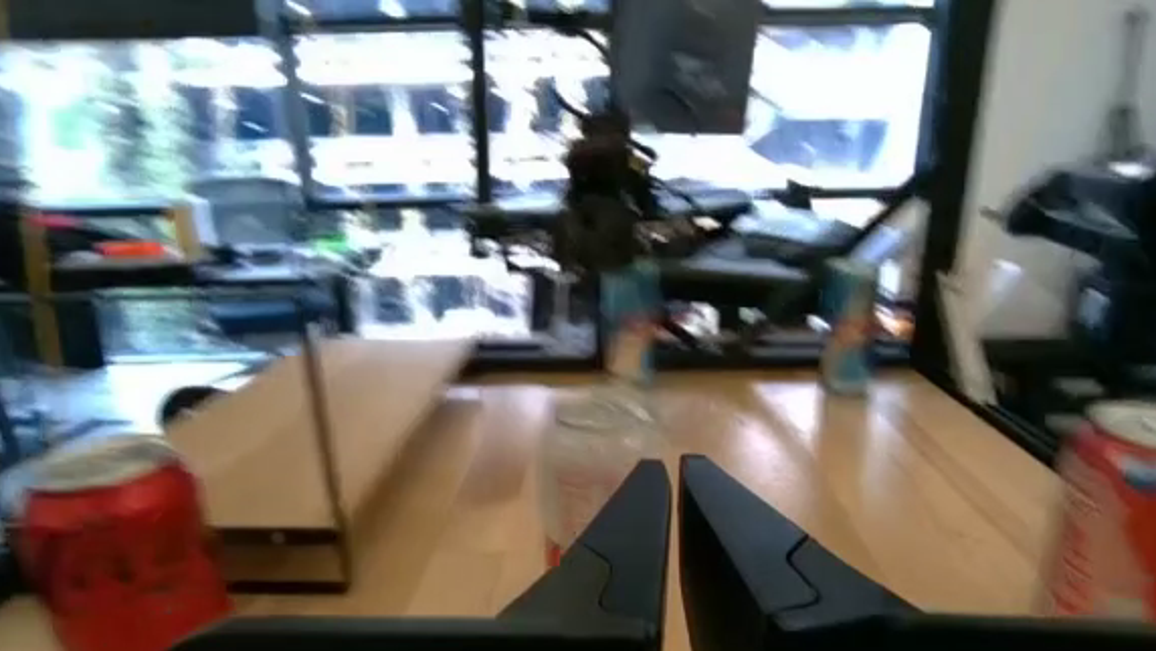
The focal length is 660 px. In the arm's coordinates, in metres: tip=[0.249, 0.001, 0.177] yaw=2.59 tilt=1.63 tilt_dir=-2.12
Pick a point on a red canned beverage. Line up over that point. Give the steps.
Red canned beverage: pixel (1142, 567)
Going straight down, the gripper lands: below the image
Error right in the image ≈ 0.226 m
Error up in the image ≈ 0.147 m
Image right, in the arm's axes = (cos(yaw), sin(yaw)) = (cos(2.59), sin(2.59)) = (-0.852, 0.524)
Image up, in the arm's axes = (-sin(yaw), cos(yaw)) = (-0.524, -0.852)
Move = error right × image right + error up × image up = 0.226 × (-0.852, 0.524) + 0.147 × (-0.524, -0.852) = (-0.270, -0.007) m
Goal = tip + move = (0.249, 0.001) + (-0.270, -0.007) = (-0.021, -0.006) m
Length of the move = √((-0.270)² + (-0.007)²) = 0.270 m
Lined up before moving (within 0.02 m)? 0.270 ≥ 0.02, so no
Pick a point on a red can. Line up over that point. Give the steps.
Red can: pixel (114, 544)
Going straight down, the gripper lands: below the image
Error right in the image ≈ -0.206 m
Error up in the image ≈ 0.128 m
Image right, in the arm's axes = (cos(yaw), sin(yaw)) = (cos(2.59), sin(2.59)) = (-0.852, 0.524)
Image up, in the arm's axes = (-sin(yaw), cos(yaw)) = (-0.524, -0.852)
Move = error right × image right + error up × image up = -0.206 × (-0.852, 0.524) + 0.128 × (-0.524, -0.852) = (0.108, -0.217) m
Goal = tip + move = (0.249, 0.001) + (0.108, -0.217) = (0.357, -0.216) m
Length of the move = √(0.108² + (-0.217)²) = 0.242 m
Lined up before moving (within 0.02 m)? 0.242 ≥ 0.02, so no
